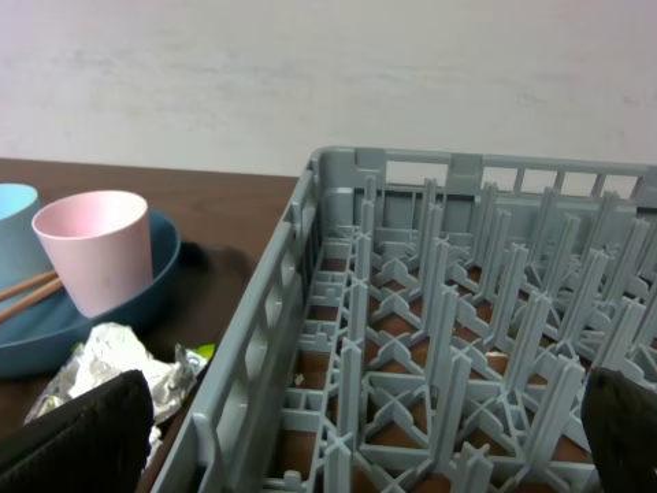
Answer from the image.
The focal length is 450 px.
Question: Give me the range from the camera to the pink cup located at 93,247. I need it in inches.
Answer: About 12.1 in.

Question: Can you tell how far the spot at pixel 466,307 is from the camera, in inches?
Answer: About 13.7 in.

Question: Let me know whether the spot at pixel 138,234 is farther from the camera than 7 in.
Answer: Yep.

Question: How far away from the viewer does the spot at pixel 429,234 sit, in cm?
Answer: About 37.7 cm.

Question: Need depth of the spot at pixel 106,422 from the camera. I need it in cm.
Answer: About 8.2 cm.

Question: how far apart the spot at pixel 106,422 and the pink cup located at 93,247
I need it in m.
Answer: About 0.256 m.

